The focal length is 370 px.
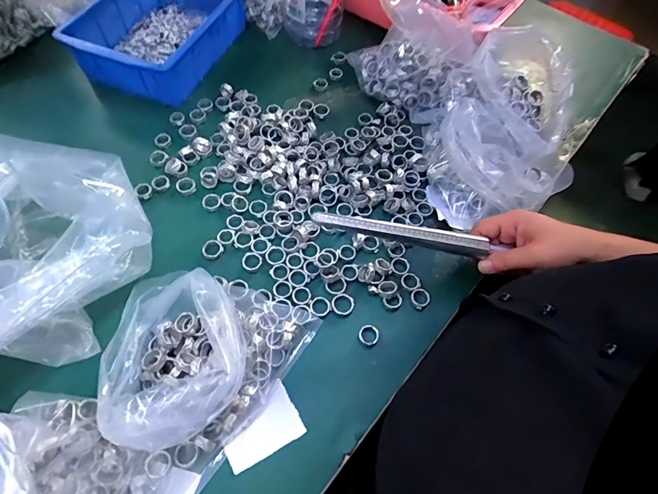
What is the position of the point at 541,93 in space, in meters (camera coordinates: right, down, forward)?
(0.280, -0.202, 0.494)

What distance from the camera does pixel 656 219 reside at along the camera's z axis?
1.467 metres

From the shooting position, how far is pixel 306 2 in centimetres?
56.9

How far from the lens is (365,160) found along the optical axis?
49.8 centimetres

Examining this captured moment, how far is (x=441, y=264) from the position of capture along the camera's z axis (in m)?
0.437

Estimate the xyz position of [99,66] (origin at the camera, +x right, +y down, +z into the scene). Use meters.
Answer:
(-0.317, -0.249, 0.517)

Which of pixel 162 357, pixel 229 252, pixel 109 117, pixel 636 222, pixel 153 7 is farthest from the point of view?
pixel 636 222

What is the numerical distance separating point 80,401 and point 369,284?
300 mm

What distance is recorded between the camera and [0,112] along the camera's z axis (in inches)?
22.13

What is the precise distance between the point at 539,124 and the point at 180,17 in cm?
57.0

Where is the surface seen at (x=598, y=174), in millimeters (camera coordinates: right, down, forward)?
(1047, -282, 1457)

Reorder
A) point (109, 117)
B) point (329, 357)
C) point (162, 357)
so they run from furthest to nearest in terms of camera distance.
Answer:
point (109, 117), point (329, 357), point (162, 357)

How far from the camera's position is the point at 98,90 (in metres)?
0.560

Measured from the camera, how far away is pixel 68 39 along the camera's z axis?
492 millimetres

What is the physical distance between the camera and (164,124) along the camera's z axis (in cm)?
52.1

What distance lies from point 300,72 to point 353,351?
0.438 m

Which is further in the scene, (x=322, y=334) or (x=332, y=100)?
(x=332, y=100)

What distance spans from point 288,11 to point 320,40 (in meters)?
0.066

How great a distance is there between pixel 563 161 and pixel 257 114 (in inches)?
17.38

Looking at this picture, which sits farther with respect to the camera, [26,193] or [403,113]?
[403,113]

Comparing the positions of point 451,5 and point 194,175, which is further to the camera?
point 451,5

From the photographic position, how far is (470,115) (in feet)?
1.465

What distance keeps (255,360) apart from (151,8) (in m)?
0.611
